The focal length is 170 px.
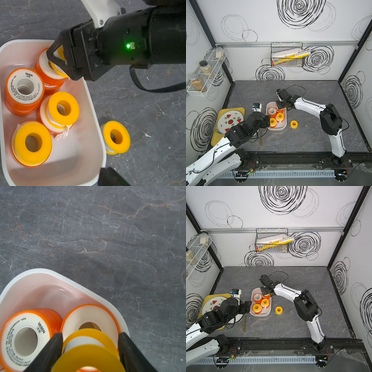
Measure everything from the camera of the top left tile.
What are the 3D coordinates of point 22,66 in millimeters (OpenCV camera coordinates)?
(-149, -53, 331)

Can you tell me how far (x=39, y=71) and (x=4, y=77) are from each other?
78 mm

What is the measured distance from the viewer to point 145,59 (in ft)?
0.647

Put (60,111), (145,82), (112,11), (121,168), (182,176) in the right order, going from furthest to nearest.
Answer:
(145,82), (182,176), (121,168), (60,111), (112,11)

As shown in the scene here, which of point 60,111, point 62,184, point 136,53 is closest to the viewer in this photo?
point 136,53

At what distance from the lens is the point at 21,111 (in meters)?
0.275

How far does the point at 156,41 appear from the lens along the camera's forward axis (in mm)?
180

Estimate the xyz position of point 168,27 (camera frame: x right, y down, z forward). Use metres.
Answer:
(0.061, -0.055, 0.172)

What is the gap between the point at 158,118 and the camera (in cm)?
47.6

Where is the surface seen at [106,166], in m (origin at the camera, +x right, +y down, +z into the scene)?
(0.020, 0.132, 0.356)

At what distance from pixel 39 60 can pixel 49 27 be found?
6.09 inches

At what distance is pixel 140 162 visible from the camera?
40.0 cm

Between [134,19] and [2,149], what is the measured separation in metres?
0.219

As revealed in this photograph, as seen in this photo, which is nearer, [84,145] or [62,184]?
[62,184]

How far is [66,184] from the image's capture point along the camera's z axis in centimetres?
25.8

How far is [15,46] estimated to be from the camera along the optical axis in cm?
28.2

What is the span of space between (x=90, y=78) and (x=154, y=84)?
1.113 feet

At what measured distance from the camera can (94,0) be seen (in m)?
0.209

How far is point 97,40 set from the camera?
0.710ft

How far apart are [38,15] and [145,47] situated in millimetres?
330

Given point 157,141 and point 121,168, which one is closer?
point 121,168

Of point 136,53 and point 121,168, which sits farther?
point 121,168

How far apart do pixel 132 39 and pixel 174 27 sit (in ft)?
0.117
